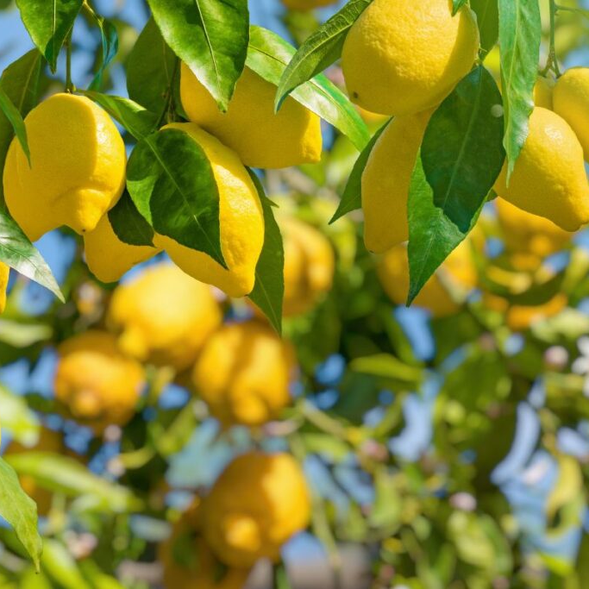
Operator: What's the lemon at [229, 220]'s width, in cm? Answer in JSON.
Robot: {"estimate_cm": 5.9}
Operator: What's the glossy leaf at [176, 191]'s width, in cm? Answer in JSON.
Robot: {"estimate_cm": 4.4}
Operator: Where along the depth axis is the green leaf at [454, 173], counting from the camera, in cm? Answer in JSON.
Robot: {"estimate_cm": 88.6}
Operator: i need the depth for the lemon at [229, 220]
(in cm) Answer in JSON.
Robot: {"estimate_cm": 96.4}
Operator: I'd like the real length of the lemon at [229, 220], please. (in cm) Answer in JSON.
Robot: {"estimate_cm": 8.9}
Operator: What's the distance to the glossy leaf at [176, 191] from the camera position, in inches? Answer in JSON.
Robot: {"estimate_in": 37.0}
